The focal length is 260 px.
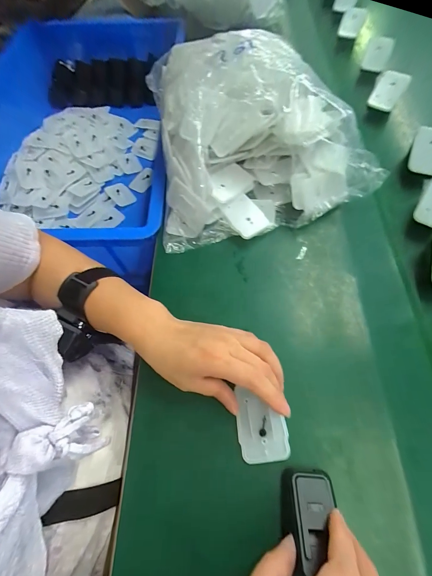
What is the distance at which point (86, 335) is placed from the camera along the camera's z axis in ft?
0.914

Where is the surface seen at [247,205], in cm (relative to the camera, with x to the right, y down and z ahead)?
(4.2, -10.8, 34.0)

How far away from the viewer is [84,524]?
23.5cm

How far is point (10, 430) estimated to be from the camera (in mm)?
174

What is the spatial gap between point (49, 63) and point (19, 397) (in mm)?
807

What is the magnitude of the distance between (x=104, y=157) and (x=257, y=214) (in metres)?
0.425

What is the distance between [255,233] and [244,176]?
3.43 inches

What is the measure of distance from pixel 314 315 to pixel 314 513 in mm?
171

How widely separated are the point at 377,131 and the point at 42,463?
59.2cm

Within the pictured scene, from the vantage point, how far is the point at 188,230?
34.4 centimetres

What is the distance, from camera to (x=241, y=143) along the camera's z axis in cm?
33.1

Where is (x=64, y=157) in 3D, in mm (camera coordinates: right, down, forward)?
(-319, -276, 549)

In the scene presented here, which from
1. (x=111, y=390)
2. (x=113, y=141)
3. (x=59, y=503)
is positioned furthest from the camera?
(x=113, y=141)

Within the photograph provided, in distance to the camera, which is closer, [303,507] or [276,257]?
[303,507]

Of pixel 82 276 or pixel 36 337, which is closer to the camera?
pixel 36 337

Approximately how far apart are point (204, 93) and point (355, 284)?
28.8 cm

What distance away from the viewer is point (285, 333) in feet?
0.935

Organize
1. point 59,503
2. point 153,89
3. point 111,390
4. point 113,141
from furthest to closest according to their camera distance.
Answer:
1. point 113,141
2. point 153,89
3. point 111,390
4. point 59,503

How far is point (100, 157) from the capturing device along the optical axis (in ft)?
1.852

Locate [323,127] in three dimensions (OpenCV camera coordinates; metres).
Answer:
(0.124, -0.185, 0.300)

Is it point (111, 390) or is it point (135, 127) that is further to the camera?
point (135, 127)

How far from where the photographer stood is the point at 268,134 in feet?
1.075

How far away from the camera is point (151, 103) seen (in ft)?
2.004
